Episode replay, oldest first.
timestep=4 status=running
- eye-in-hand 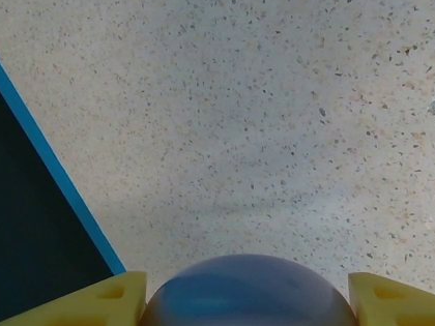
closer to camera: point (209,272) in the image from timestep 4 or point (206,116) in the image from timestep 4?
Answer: point (209,272) in the image from timestep 4
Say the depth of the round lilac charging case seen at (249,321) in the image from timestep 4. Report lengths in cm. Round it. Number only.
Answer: 8
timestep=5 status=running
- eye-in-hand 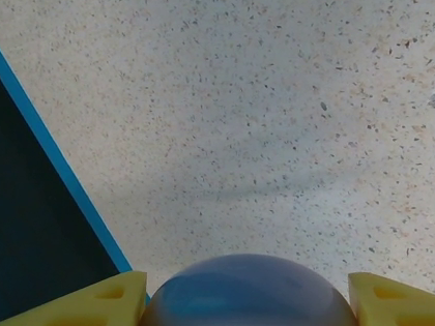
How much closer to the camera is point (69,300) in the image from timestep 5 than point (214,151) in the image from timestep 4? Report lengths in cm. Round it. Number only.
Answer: 24
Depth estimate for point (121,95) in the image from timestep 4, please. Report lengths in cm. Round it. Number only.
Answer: 37
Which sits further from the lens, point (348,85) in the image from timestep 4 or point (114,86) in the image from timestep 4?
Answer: point (114,86) in the image from timestep 4
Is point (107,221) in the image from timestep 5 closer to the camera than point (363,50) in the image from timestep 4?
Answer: no
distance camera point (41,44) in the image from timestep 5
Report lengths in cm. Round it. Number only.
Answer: 43
